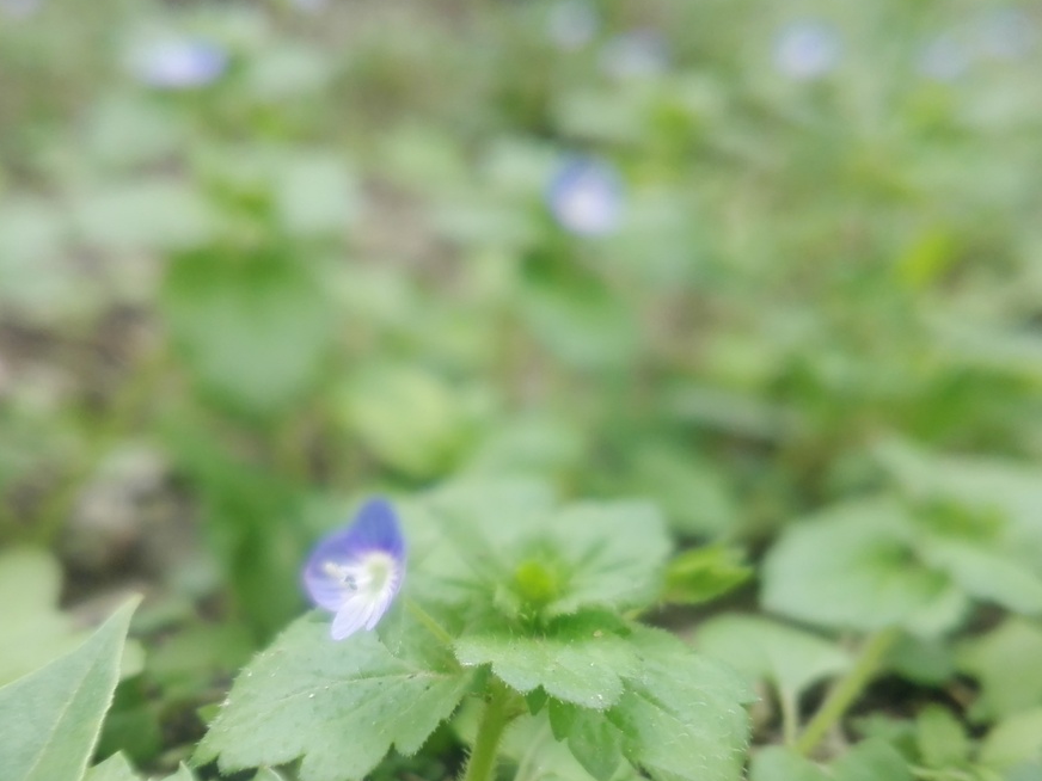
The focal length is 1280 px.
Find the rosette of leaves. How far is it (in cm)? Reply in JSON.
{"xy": [506, 644], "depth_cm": 8.4}
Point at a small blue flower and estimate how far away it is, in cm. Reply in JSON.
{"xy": [359, 570], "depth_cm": 9.9}
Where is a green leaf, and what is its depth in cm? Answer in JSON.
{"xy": [330, 706], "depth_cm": 8.6}
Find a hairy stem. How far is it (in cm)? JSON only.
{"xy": [480, 770], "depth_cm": 8.6}
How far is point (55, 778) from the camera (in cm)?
8.0
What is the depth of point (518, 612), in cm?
8.6
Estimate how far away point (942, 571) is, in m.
0.122
